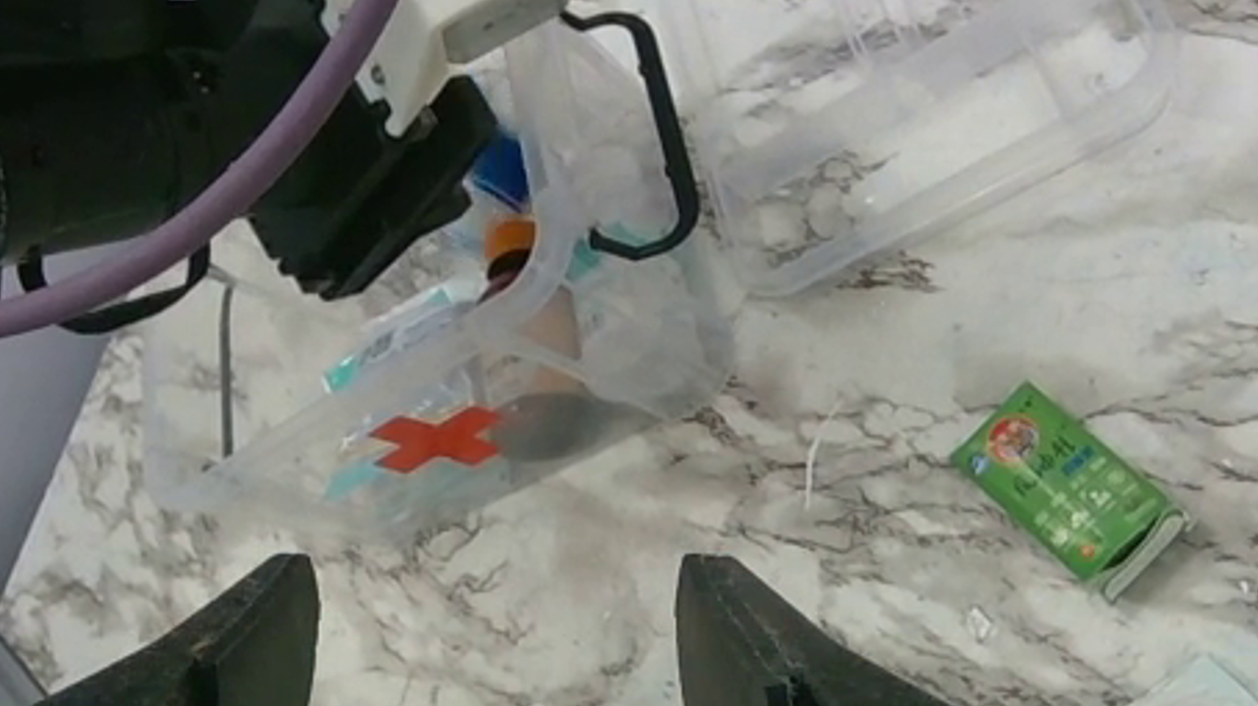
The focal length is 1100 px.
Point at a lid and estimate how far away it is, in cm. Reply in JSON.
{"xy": [913, 20], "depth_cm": 41.1}
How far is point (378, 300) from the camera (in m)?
0.569
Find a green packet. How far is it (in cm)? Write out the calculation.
Position in the image: (1034, 460)
Edges: (990, 417), (1150, 561)
Apparent size = sqrt((1150 - 990)^2 + (561 - 417)^2) = 215 px
Actual size ≈ 6.0 cm
Depth = focal length * actual size / apparent size = 1100 * 6.0 / 215 = 30.7 cm
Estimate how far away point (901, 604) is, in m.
0.356
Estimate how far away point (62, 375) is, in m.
0.773
